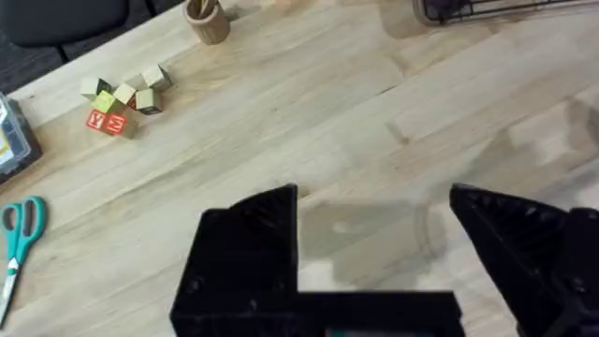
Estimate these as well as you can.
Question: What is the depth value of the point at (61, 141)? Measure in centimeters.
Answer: 57.9 cm

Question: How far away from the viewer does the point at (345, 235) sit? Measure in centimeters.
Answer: 49.1 cm

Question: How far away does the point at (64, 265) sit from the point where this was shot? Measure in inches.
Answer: 21.1 in

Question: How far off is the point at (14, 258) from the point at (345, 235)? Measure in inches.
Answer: 20.5 in

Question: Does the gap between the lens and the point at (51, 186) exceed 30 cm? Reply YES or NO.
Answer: YES

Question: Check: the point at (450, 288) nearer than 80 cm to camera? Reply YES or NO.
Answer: YES

